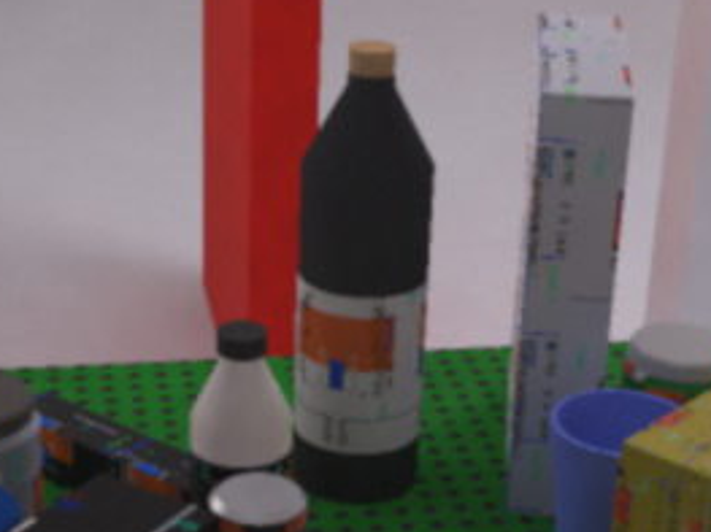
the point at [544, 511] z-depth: 122 cm.
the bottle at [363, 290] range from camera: 116 cm.
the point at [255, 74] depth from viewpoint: 242 cm.
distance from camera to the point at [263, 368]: 104 cm.
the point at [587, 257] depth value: 114 cm.
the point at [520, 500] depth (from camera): 122 cm.
